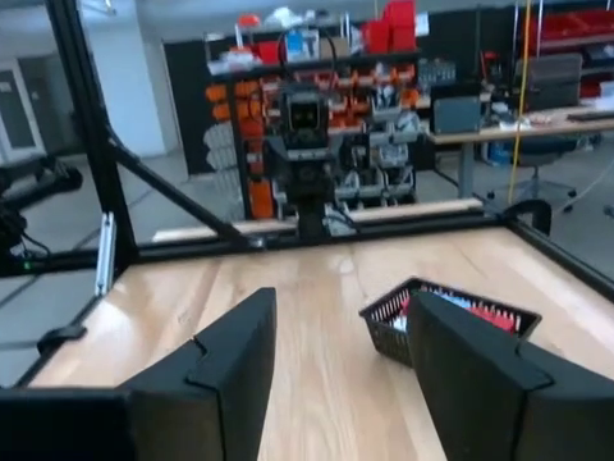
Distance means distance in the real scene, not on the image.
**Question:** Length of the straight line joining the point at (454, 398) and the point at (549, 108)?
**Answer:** 3.41 m

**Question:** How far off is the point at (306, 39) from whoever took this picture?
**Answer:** 2.26 m

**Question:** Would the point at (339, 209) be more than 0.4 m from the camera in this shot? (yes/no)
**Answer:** Yes

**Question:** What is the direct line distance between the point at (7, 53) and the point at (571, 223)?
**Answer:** 5.50 m

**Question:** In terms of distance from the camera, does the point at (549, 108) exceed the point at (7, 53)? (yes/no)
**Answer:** No

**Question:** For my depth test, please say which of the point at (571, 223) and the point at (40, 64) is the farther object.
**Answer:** The point at (40, 64)

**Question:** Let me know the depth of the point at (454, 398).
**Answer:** 0.08 m

